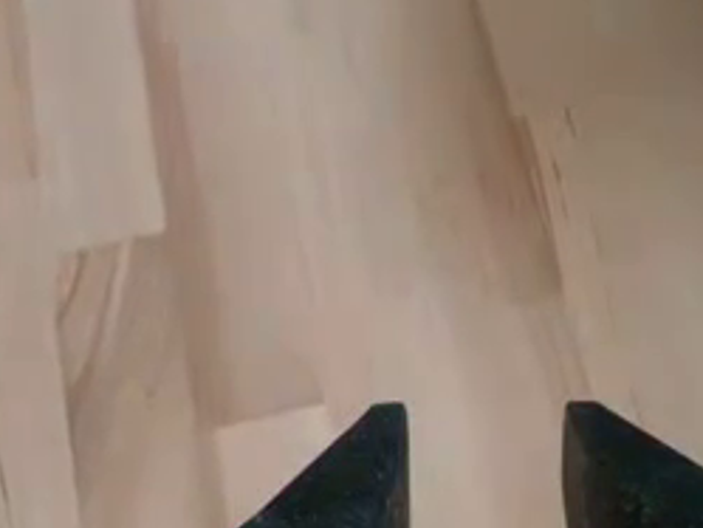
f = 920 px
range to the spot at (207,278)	34.2 cm.
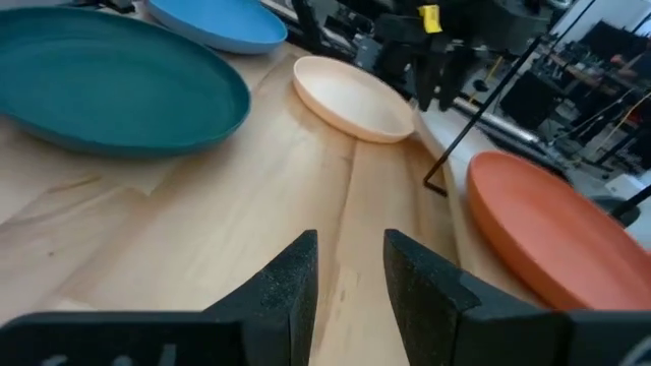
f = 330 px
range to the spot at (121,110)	26.0 cm.
